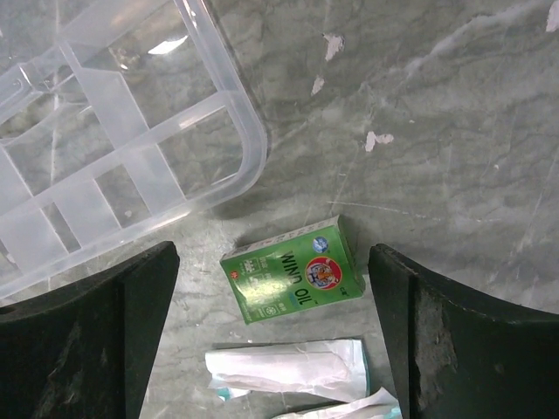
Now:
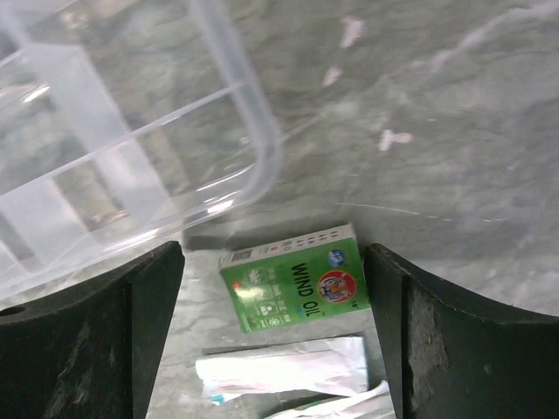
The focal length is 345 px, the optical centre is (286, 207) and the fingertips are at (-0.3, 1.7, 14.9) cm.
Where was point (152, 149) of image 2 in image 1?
[171, 153]
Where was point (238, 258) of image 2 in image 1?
[238, 251]
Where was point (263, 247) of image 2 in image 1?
[261, 242]
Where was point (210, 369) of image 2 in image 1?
[217, 363]
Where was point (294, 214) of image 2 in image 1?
[291, 212]
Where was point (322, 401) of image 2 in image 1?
[323, 408]
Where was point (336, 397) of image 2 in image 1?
[336, 403]
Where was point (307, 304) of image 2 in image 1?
[299, 291]
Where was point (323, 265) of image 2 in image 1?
[309, 252]
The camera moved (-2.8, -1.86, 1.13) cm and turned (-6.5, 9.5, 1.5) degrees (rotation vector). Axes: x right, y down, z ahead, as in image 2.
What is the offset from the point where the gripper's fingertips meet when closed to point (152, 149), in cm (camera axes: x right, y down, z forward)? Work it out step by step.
In image 1: (171, 153)
Lens distortion: small
Corrected for the turn = (171, 153) rotated by (6.5, -9.5, -1.5) degrees = (97, 110)
Disparity in x = 97 − 152 = -55 px
Pixels from centre = 97 − 286 = -189 px
Depth = (focal length × move right − pixels from centre × move ahead) / disparity = (345 × (-2.8) − (-189) × 1.13) / (-55) = (-966 − (-213.57)) / (-55) = -752.43 / (-55) = 13.7 cm
Right of the camera = (x − centre x) × depth / focal length = (152 − 286) × 13.7 / 345 = -5.3 cm
Down from the camera = (y − centre y) × depth / focal length = (149 − 207) × 13.7 / 345 = -2.3 cm
Offset = (right, down, depth) − fingertips = (-5.3, -2.3, 13.7) − (-0.3, 1.7, 14.9) = (-5.0, -4.0, -1.2) cm
Would closing now pinch that exact spot? no
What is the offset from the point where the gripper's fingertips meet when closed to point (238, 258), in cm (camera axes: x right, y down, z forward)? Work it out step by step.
In image 1: (238, 251)
Lens distortion: small
Corrected for the turn = (238, 251) rotated by (6.5, -9.5, -1.5) degrees = (179, 214)
Disparity in x = 179 − 238 = -59 px
Pixels from centre = 179 − 286 = -107 px
Depth = (focal length × move right − pixels from centre × move ahead) / disparity = (345 × (-2.8) − (-107) × 1.13) / (-59) = (-966 − (-120.91)) / (-59) = -845.09 / (-59) = 14.3 cm
Right of the camera = (x − centre x) × depth / focal length = (238 − 286) × 14.3 / 345 = -2.0 cm
Down from the camera = (y − centre y) × depth / focal length = (258 − 207) × 14.3 / 345 = 2.1 cm
Offset = (right, down, depth) − fingertips = (-2.0, 2.1, 14.3) − (-0.3, 1.7, 14.9) = (-1.7, 0.4, -0.6) cm
Would closing now pinch that exact spot? yes
